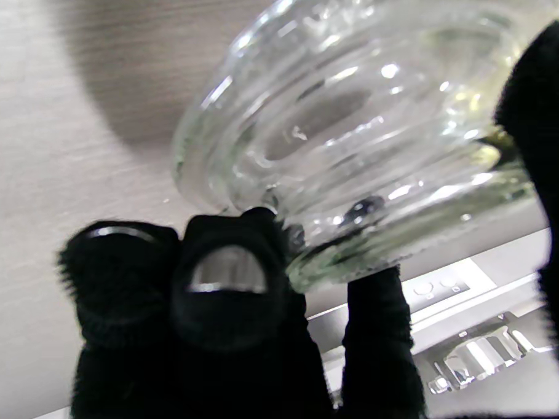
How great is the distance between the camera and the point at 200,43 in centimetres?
9.1

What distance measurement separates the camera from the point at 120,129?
10.4cm

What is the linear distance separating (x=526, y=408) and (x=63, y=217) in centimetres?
52.3

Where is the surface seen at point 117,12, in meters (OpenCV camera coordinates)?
(-0.038, -0.046, 0.077)

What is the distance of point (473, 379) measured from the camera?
0.426m

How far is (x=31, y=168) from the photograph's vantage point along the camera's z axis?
104 mm

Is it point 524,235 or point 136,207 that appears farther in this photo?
point 524,235

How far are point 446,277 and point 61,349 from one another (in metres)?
0.507

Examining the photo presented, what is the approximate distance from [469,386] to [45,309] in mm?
468

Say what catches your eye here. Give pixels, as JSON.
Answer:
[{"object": "cup", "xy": [354, 140]}]

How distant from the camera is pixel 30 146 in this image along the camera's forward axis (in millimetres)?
97

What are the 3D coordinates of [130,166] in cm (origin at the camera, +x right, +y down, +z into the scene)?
(-5.4, -1.6, 11.9)

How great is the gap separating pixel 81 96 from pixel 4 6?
0.026 meters

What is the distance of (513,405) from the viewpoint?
40.8 centimetres

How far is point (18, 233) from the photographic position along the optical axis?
126 millimetres

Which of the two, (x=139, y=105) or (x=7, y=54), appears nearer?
(x=7, y=54)

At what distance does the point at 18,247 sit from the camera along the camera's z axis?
13.3 cm

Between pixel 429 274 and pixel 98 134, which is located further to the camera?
pixel 429 274
